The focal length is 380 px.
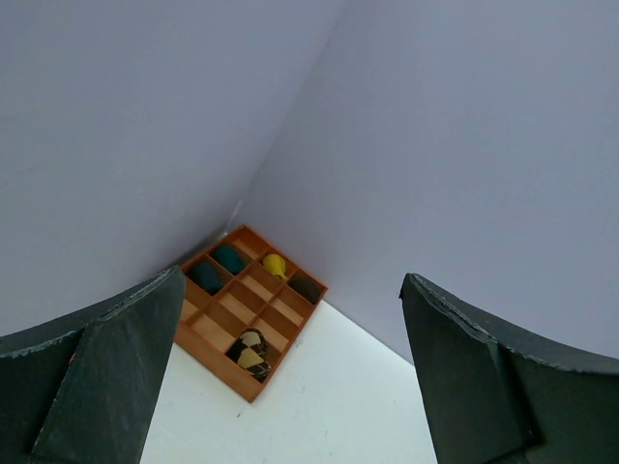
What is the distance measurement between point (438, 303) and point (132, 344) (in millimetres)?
89

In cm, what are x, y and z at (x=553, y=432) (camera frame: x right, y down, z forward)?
(4.0, 3.2, 6.1)

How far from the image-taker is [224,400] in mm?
623

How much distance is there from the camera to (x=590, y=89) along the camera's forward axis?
2.025 feet

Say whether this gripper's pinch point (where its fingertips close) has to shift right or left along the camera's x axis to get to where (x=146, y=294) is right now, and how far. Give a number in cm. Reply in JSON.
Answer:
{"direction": "left", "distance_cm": 4.3}

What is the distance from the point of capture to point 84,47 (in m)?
0.273

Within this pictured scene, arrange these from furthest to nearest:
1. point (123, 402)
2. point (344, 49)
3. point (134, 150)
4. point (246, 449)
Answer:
point (344, 49), point (246, 449), point (134, 150), point (123, 402)

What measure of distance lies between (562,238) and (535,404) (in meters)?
0.783

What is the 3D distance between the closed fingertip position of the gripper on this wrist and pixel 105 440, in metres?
0.079

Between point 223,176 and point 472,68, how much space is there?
1.586 ft

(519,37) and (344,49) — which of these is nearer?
(519,37)

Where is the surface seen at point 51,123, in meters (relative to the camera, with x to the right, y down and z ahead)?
(-0.197, -0.085, 0.287)

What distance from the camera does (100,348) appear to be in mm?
89

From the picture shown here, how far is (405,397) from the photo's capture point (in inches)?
33.20

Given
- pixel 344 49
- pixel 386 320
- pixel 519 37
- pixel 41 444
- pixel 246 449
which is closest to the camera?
pixel 41 444

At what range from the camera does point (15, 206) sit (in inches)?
12.05

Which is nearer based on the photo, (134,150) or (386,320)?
(134,150)

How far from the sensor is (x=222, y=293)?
763 millimetres

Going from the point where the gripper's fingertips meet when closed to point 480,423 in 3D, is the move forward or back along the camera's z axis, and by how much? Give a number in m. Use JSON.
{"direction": "back", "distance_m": 0.066}

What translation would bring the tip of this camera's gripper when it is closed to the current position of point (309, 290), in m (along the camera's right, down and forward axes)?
(0.010, 0.114, 0.741)

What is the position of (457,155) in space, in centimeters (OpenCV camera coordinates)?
(28.6, -15.1, 71.9)

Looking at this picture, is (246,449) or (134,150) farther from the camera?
(246,449)

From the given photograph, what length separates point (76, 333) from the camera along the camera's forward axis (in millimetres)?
83

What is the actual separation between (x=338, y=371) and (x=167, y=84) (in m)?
0.641

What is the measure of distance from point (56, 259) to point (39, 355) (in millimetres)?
392

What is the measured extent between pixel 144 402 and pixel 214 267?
687mm

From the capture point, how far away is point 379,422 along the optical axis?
0.752 meters
